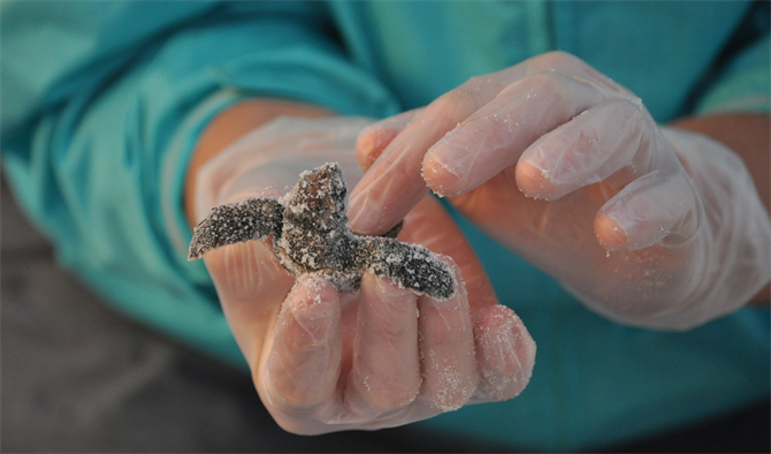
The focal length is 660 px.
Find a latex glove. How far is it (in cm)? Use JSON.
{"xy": [364, 325], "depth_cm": 20.4}
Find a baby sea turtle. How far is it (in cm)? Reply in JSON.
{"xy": [323, 236], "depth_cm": 20.3}
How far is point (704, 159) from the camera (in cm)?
27.5
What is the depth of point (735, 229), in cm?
26.8
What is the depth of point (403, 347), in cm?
20.2
